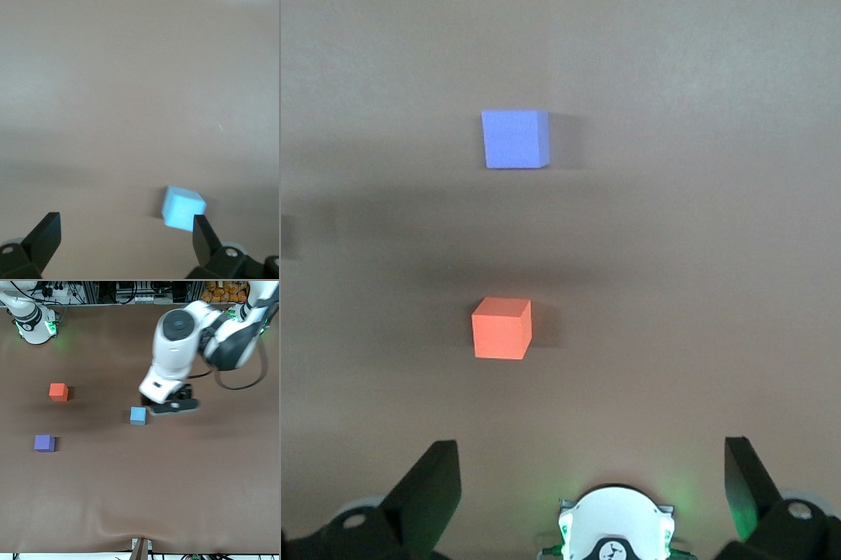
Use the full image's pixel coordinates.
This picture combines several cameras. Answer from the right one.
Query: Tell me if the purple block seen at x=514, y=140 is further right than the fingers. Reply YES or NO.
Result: NO
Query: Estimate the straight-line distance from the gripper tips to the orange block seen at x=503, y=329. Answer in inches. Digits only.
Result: 16.9
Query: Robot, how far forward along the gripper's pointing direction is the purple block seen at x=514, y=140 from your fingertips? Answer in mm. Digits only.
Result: 352
